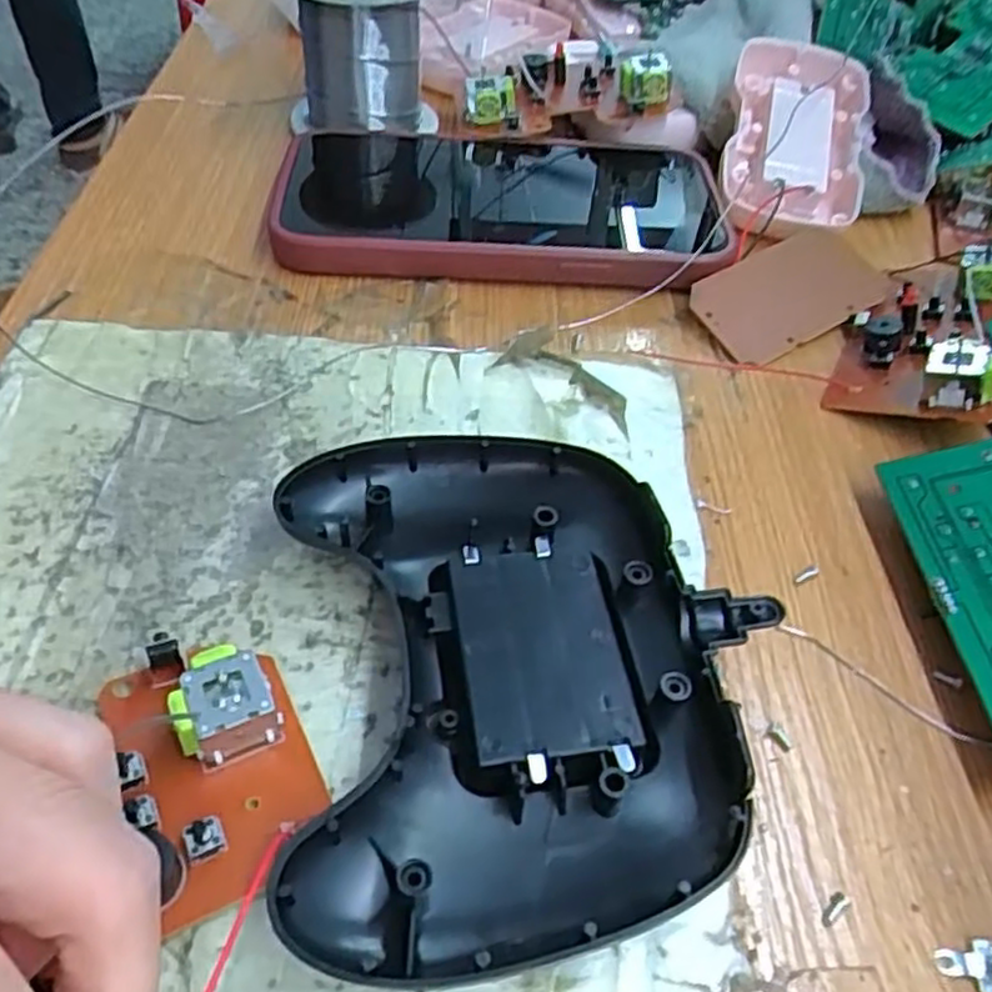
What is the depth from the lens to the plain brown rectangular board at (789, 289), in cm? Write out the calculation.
Edges: (711, 334), (862, 256)
True size parallel to the image plane ≈ 6.0 cm
Size in pixels = √((862 - 711)² + (334 - 256)²) = 170 px
Focal length ≈ 840 px
Depth = focal length × true size / size in pixels = 840 × 6.0 / 170 = 29.6 cm
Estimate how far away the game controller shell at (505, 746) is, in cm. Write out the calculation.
Edges: (512, 436), (512, 973)
True size parallel to the image plane ≈ 12.0 cm
Size in pixels = 973 - 436 = 537 px
Depth = focal length × true size / size in pixels = 840 × 12.0 / 537 = 18.8 cm
